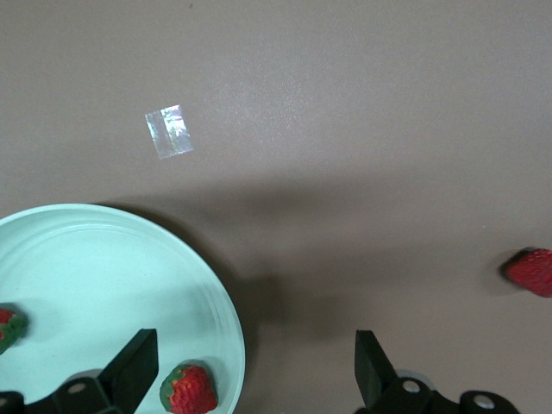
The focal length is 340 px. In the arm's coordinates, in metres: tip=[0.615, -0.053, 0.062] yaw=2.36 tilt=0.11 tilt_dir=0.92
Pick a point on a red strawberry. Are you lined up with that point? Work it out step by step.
Red strawberry: pixel (528, 269)
Spot straight below the gripper: (262, 280)
Offset right in the picture ≈ 0.178 m
Offset up in the picture ≈ 0.007 m
Picture right, in the arm's axes = (cos(yaw), sin(yaw)) = (cos(2.36), sin(2.36)) = (-0.710, 0.704)
Picture up, in the arm's axes = (-sin(yaw), cos(yaw)) = (-0.704, -0.710)
Move = offset right × picture right + offset up × picture up = 0.178 × (-0.710, 0.704) + 0.007 × (-0.704, -0.710) = (-0.131, 0.120) m
Goal = tip + move = (0.615, -0.053) + (-0.131, 0.120) = (0.484, 0.067) m
Distance to move = √((-0.131)² + 0.120²) = 0.178 m
Lined up (within 0.02 m)? 0.178 ≥ 0.02, so no
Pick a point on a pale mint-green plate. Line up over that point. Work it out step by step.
Pale mint-green plate: pixel (95, 273)
Spot straight below the gripper: (262, 280)
Offset right in the picture ≈ -0.112 m
Offset up in the picture ≈ 0.010 m
Picture right, in the arm's axes = (cos(yaw), sin(yaw)) = (cos(2.36), sin(2.36)) = (-0.710, 0.704)
Picture up, in the arm's axes = (-sin(yaw), cos(yaw)) = (-0.704, -0.710)
Move = offset right × picture right + offset up × picture up = -0.112 × (-0.710, 0.704) + 0.010 × (-0.704, -0.710) = (0.072, -0.086) m
Goal = tip + move = (0.615, -0.053) + (0.072, -0.086) = (0.687, -0.139) m
Distance to move = √(0.072² + (-0.086)²) = 0.112 m
Lined up to begin with (within 0.02 m)? 0.112 ≥ 0.02, so no
